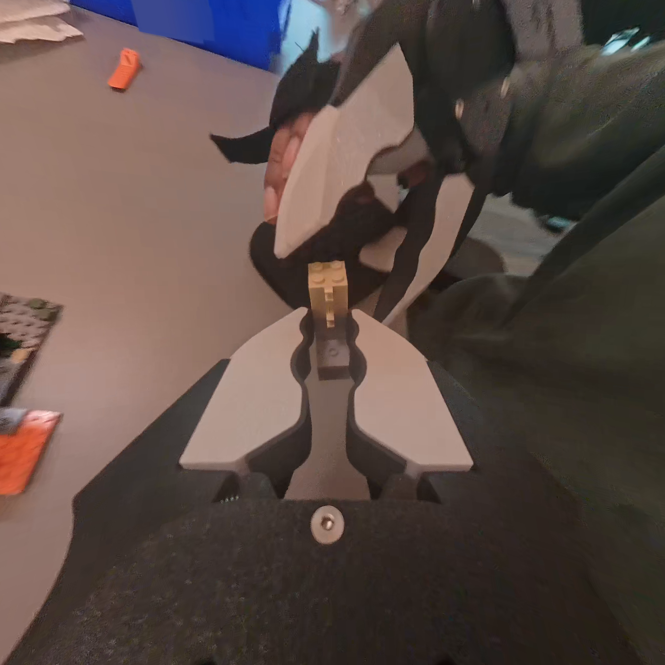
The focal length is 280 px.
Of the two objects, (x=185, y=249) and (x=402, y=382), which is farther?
(x=185, y=249)

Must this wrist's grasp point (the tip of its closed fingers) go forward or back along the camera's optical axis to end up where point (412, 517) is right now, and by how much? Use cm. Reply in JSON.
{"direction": "back", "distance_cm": 9.4}

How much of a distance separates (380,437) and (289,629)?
0.04 m

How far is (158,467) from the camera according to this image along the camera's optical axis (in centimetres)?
6.1

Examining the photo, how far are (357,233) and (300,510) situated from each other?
319 millimetres

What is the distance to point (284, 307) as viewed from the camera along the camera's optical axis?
27.1 cm

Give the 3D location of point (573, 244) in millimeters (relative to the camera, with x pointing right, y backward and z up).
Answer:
(219, -253, 80)

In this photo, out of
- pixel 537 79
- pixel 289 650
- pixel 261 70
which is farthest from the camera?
pixel 261 70

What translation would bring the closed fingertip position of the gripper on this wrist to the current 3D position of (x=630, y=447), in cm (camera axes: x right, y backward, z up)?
(17.4, -1.8, -7.6)

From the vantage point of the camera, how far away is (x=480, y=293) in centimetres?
34.4

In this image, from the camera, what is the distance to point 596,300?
8.44 inches

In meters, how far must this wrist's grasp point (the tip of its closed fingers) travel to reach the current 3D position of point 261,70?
0.50

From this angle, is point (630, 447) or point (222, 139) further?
point (222, 139)

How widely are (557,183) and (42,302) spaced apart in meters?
0.47

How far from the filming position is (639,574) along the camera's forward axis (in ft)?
0.45

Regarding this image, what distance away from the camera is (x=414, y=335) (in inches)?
12.52

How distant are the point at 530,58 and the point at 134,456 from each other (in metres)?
0.23

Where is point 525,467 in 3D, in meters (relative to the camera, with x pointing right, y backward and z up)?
(0.044, -0.063, -0.031)

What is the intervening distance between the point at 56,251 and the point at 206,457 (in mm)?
286

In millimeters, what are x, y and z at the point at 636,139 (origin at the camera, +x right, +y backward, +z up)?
(246, -226, 156)

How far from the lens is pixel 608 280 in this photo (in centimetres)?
21.3

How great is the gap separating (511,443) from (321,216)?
0.09 meters

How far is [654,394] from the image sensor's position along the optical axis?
166 mm

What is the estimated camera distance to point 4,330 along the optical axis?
200mm

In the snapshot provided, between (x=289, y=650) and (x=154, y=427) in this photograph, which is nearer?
(x=289, y=650)

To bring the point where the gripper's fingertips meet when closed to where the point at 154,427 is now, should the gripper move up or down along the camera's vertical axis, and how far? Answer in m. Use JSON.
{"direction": "down", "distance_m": 0.033}

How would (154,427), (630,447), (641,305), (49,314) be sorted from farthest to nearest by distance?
(49,314) > (641,305) > (630,447) > (154,427)
